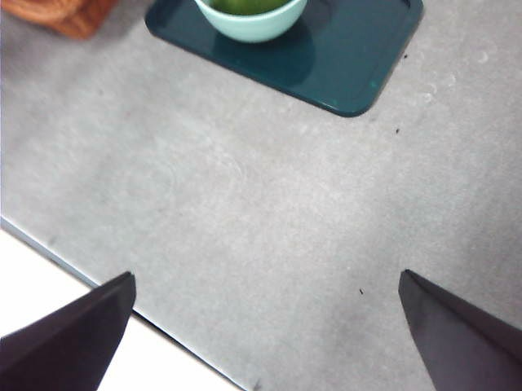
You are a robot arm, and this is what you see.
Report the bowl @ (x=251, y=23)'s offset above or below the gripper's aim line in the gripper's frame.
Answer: Up: 96 mm
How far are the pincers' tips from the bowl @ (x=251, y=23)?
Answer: Roughly 274 mm
